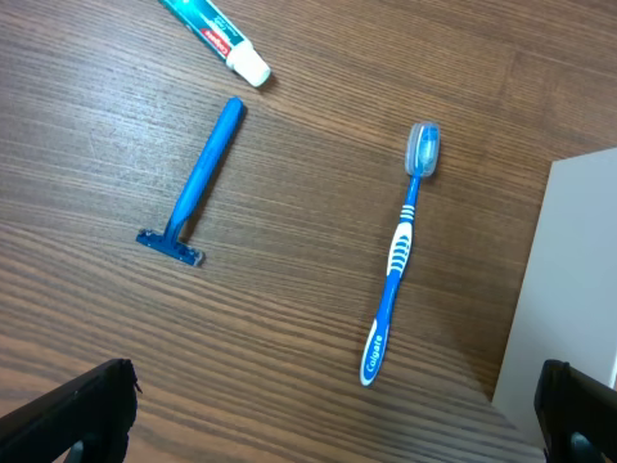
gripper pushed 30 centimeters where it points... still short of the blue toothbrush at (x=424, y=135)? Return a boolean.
False
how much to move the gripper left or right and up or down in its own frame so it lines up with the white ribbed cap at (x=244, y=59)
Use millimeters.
Left 59 millimeters and up 54 millimeters.
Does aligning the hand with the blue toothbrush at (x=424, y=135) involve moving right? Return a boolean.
True
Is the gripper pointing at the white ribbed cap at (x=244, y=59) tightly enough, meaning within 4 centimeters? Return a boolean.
False
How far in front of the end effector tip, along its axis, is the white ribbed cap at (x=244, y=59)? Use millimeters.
About 215 millimeters.
